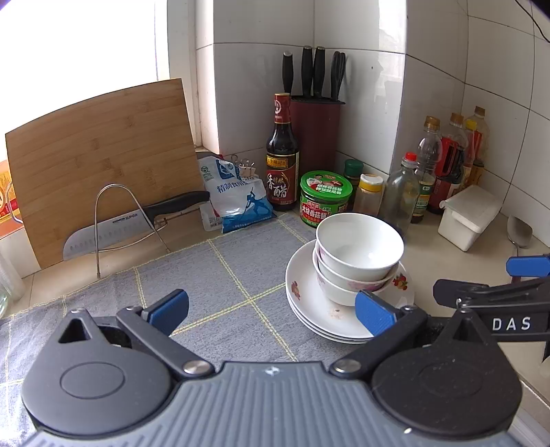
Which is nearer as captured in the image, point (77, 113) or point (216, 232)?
point (77, 113)

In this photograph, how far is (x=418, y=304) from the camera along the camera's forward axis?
32.8cm

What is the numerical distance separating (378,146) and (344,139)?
0.299 ft

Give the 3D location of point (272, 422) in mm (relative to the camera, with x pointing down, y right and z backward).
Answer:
(39, 0, -42)

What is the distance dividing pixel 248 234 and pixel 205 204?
0.324 ft

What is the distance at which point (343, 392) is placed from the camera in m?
0.049

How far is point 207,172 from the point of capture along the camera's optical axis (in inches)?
18.20

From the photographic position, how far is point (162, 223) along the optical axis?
42.9 cm

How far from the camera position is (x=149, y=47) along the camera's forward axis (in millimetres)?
440

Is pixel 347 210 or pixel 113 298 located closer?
pixel 113 298

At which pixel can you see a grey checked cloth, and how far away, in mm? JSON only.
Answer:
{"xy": [213, 275], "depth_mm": 381}

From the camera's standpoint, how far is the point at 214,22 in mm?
348

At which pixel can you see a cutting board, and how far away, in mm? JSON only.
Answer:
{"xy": [96, 165], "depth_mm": 332}

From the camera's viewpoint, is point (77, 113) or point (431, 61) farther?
point (431, 61)

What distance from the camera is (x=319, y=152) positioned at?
0.507m

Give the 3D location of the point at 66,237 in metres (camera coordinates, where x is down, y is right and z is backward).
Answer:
(0.011, -0.337, -0.319)

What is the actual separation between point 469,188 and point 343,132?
1.191ft

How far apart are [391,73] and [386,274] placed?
0.358 m

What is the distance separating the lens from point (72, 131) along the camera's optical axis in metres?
0.292
